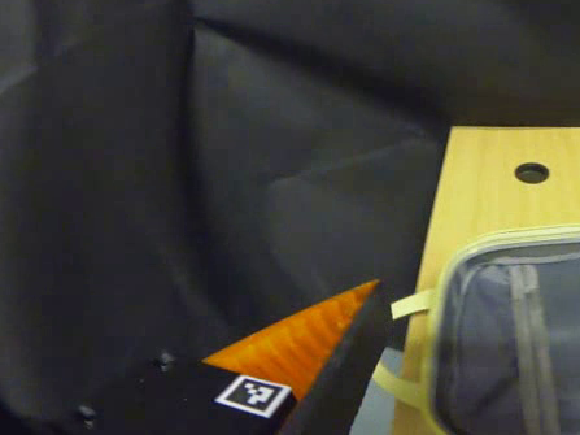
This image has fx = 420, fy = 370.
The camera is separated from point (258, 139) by 76.4 centimetres.
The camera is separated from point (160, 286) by 71.3 centimetres.
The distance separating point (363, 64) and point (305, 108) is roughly 14.6 centimetres.
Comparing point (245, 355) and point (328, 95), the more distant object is point (328, 95).
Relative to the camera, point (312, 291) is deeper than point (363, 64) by 32.2 centimetres.
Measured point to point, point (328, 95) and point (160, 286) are 49.3 centimetres apart.
